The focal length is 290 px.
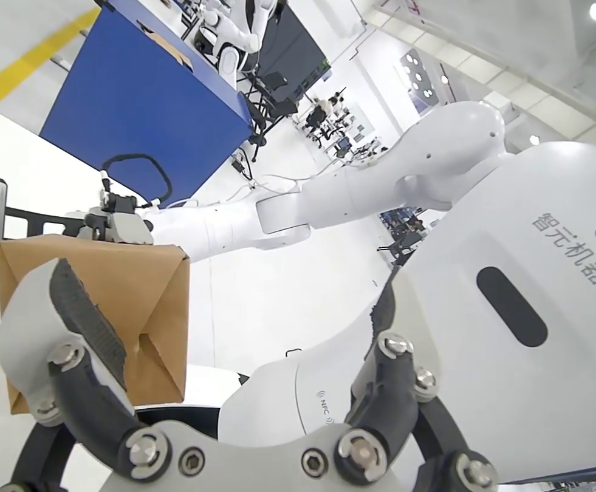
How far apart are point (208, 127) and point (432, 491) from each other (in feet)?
4.026

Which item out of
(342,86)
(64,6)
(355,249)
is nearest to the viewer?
(64,6)

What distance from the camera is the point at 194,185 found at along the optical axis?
1.287m

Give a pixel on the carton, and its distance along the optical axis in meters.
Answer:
(152, 297), 0.128 meters

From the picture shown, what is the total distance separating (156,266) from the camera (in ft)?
0.423

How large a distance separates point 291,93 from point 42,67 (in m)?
3.476

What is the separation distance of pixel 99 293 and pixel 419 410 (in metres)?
0.131

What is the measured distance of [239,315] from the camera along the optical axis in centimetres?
174.6

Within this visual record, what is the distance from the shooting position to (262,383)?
16.97 inches

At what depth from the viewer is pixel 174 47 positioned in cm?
100.5

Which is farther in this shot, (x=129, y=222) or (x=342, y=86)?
(x=342, y=86)

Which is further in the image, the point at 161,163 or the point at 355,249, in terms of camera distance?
the point at 355,249

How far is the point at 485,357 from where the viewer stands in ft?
0.822

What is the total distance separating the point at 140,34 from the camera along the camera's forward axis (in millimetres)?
828

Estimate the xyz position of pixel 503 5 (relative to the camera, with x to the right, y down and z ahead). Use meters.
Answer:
(3.066, -3.575, 4.560)

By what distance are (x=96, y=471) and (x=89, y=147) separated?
1.138 m

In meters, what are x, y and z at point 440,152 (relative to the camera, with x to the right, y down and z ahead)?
(0.176, -0.117, 0.393)

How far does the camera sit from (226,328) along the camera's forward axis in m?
1.577
